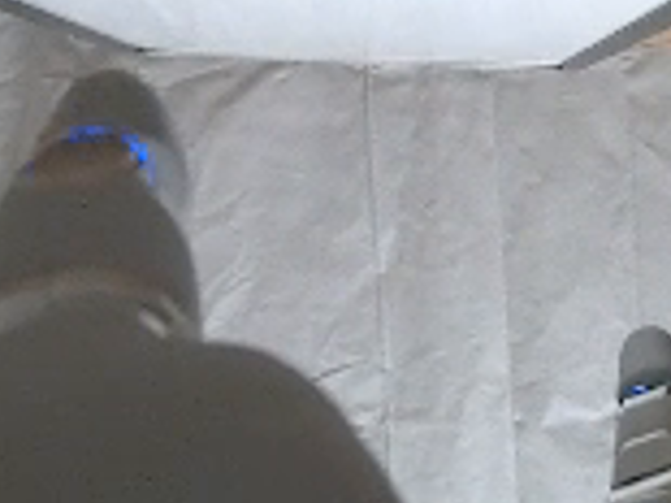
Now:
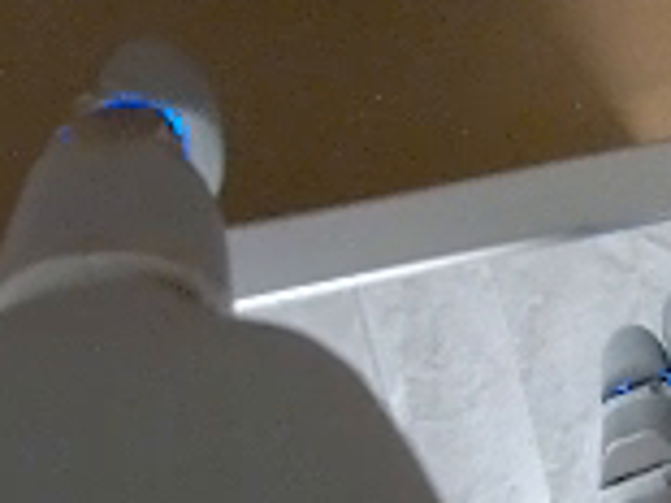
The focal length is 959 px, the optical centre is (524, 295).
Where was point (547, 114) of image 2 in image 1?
out of view
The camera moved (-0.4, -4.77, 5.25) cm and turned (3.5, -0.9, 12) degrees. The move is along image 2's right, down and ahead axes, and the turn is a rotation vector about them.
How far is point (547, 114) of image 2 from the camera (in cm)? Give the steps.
Match in image 1: out of view, so can't triangulate
Depth ≈ 25.9 cm
